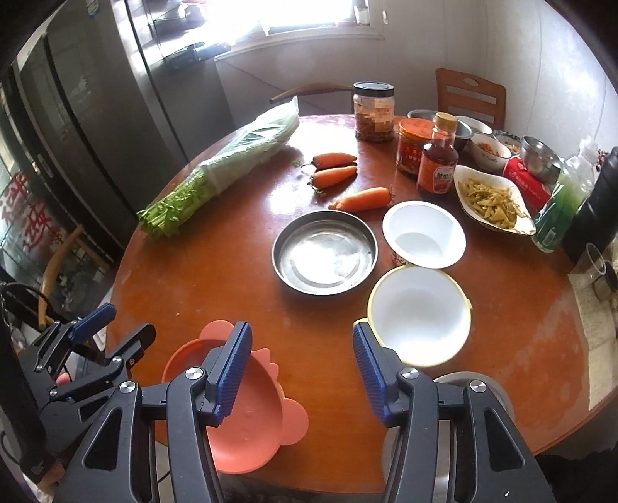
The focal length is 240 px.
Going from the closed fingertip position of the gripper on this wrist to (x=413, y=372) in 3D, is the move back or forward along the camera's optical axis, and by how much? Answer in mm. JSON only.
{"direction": "back", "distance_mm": 54}

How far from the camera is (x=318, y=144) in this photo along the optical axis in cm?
51.9

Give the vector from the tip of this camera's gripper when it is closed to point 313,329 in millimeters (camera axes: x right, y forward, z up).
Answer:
(8, 142, -39)

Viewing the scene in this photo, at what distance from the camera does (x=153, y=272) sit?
35.7 cm

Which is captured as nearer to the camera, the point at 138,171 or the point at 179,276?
the point at 179,276

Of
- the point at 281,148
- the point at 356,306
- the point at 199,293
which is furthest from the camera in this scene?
the point at 281,148

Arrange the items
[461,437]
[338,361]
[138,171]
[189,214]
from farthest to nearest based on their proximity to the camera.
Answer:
1. [138,171]
2. [189,214]
3. [338,361]
4. [461,437]

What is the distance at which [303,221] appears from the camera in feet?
1.150

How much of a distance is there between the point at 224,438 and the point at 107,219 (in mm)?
1625

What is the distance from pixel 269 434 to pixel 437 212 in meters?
0.336

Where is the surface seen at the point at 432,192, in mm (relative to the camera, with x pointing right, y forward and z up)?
(214, 347, 121)

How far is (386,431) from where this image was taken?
0.631ft

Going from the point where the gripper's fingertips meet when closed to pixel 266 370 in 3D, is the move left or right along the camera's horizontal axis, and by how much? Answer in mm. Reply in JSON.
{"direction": "left", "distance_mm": 39}

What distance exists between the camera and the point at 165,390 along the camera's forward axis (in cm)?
6.8

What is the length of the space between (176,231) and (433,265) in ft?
1.322

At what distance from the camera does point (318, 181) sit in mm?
391

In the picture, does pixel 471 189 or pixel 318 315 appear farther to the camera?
pixel 471 189

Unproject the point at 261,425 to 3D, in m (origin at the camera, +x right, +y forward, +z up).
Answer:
(-0.046, 0.205, -0.168)

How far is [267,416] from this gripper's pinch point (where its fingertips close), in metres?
0.148

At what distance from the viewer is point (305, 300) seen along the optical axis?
0.965 ft

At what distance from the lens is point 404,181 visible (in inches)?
15.90

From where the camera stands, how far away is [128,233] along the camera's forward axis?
4.130ft

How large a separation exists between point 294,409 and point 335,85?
1366 millimetres

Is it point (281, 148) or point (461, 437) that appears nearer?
point (461, 437)

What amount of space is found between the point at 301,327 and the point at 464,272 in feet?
0.774

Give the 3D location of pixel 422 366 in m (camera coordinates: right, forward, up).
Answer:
(0.107, 0.185, -0.093)

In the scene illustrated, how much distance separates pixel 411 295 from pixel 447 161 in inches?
8.63
